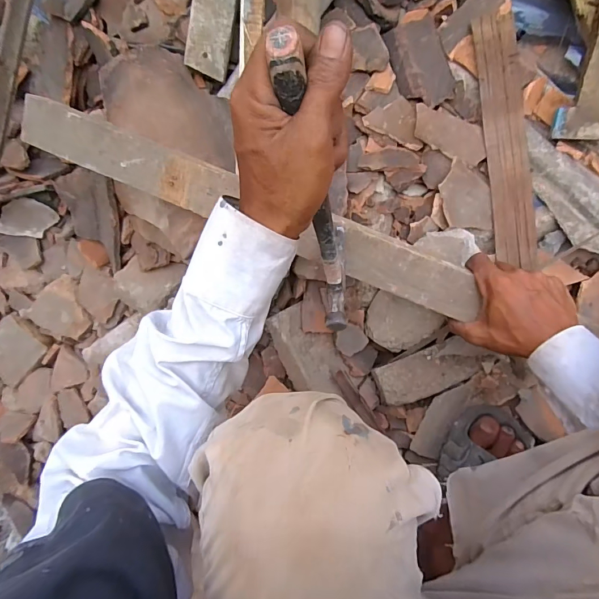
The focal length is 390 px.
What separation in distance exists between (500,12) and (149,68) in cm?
51.3

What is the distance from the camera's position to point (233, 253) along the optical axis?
0.829 ft

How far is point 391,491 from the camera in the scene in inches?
7.62

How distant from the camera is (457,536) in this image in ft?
1.453

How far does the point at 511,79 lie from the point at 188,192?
46.1 centimetres

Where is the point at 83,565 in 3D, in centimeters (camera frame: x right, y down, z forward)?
(-11.5, 14.1, 21.1)

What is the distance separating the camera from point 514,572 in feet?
0.970

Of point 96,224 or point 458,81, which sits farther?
point 96,224

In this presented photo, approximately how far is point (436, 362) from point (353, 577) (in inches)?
16.63

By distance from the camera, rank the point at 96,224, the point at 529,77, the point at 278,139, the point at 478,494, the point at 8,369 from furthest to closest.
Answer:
the point at 8,369 → the point at 96,224 → the point at 529,77 → the point at 478,494 → the point at 278,139

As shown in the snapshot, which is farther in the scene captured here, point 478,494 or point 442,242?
point 442,242

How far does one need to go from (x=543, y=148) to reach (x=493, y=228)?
0.394ft

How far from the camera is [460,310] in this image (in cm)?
45.4

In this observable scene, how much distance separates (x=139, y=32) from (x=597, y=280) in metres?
0.789

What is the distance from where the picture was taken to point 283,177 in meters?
0.230

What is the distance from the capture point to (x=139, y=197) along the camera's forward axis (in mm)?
591

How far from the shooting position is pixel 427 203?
564mm

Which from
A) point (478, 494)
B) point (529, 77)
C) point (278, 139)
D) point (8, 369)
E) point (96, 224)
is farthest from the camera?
point (8, 369)

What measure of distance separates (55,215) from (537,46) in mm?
854

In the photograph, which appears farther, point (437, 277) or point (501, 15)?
point (501, 15)

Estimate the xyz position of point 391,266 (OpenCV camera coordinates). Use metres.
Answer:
(0.107, -0.039, 0.450)

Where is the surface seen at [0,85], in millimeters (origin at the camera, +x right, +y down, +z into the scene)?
(-447, -321, 584)

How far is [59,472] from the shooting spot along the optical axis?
28.8 cm
